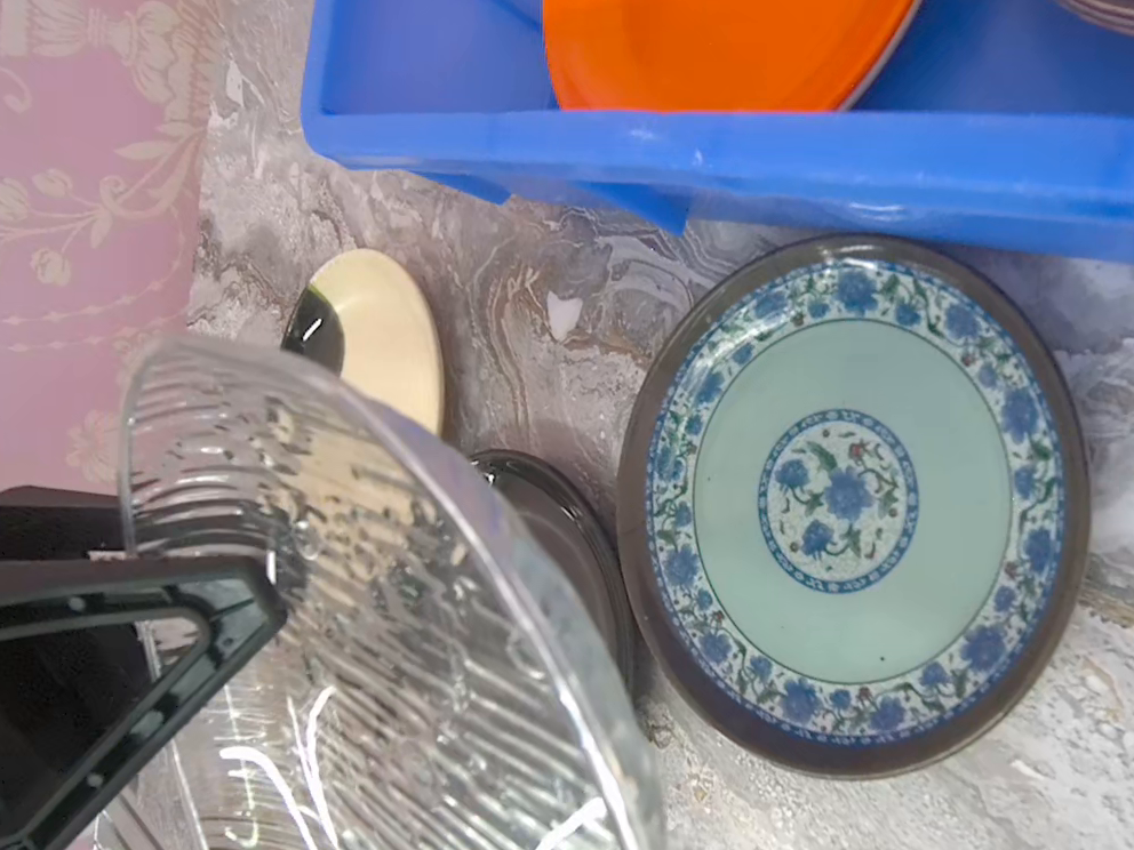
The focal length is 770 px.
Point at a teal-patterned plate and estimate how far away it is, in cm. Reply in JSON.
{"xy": [852, 473], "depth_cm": 24.2}
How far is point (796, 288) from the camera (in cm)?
24.6
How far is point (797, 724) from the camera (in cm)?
24.4
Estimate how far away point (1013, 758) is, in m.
0.214
